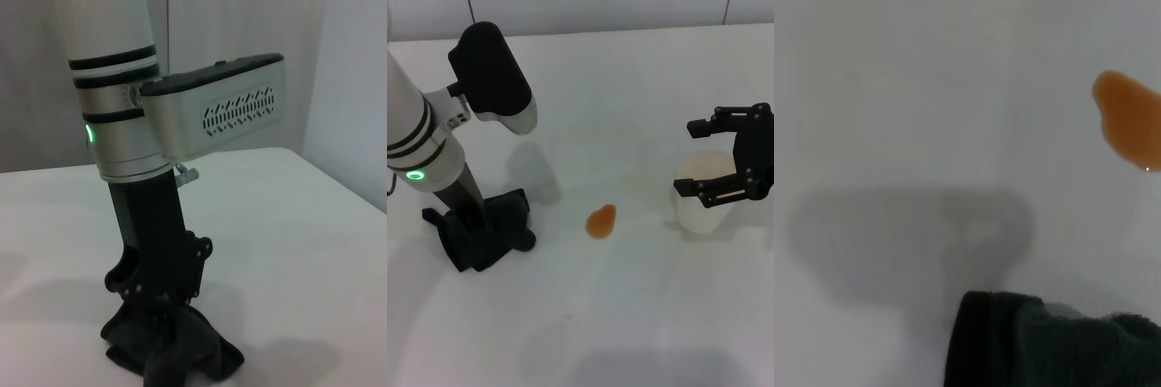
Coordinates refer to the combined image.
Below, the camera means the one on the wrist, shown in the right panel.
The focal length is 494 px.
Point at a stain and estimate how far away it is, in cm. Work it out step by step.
Position in the image: (1140, 122)
Edges: (1121, 156), (1157, 93)
Size in the image = √((1157 - 1121)² + (156 - 93)²) = 73 px
True size ≈ 3.2 cm
Depth = focal length × true size / size in the image = 494 × 3.2 / 73 = 21.7 cm
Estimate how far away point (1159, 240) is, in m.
0.21
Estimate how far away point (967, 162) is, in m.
0.22
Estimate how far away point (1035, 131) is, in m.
0.22
